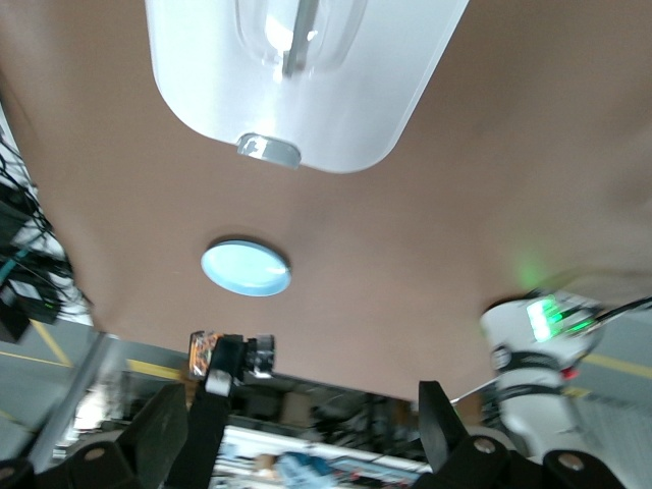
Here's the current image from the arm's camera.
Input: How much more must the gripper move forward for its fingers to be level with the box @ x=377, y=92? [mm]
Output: The forward offset of the box @ x=377, y=92 from the gripper's fingertips along the tool axis is 215 mm.
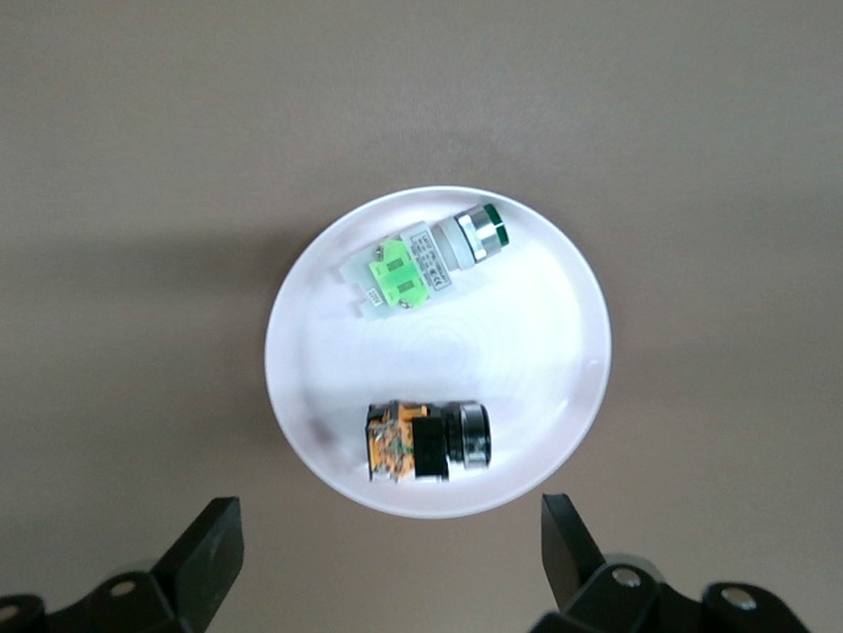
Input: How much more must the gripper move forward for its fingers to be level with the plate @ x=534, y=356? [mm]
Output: The forward offset of the plate @ x=534, y=356 from the gripper's fingertips along the tool axis is 132 mm.
